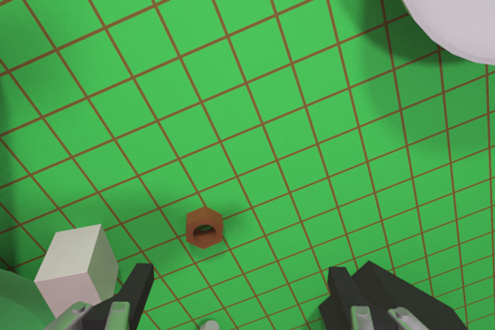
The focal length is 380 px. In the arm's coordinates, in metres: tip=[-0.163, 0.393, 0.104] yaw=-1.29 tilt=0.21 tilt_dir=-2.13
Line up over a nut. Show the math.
Nut: at (203, 235)
Going straight down, the gripper lands at: (221, 163)
Error right in the picture ~ -0.014 m
Error up in the picture ~ -0.057 m
Picture right, in the arm's axes = (cos(yaw), sin(yaw)) = (cos(-1.29), sin(-1.29)) = (0.277, -0.961)
Picture up, in the arm's axes = (-sin(yaw), cos(yaw)) = (0.961, 0.277)
Move = error right * picture right + error up * picture up = -0.014 * (0.277, -0.961) + (-0.057) * (0.961, 0.277) = (-0.059, -0.002) m
New position = tip + move = (-0.163, 0.393) + (-0.059, -0.002) = (-0.222, 0.391) m
Distance to move = sqrt((-0.059)**2 + (-0.002)**2) = 0.059 m
Lined up already (within 0.02 m)? 0.059 >= 0.02, so no
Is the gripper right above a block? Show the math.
Block: at (78, 269)
Going straight down, the gripper lands at: (221, 163)
Error right in the picture ~ -0.093 m
Error up in the picture ~ -0.045 m
Picture right, in the arm's axes = (cos(yaw), sin(yaw)) = (cos(-1.29), sin(-1.29)) = (0.277, -0.961)
Picture up, in the arm's axes = (-sin(yaw), cos(yaw)) = (0.961, 0.277)
Move = error right * picture right + error up * picture up = -0.093 * (0.277, -0.961) + (-0.045) * (0.961, 0.277) = (-0.069, 0.077) m
New position = tip + move = (-0.163, 0.393) + (-0.069, 0.077) = (-0.232, 0.470) m
Distance to move = sqrt((-0.069)**2 + 0.077**2) = 0.103 m
Lined up (within 0.02 m)? 0.103 >= 0.02, so no
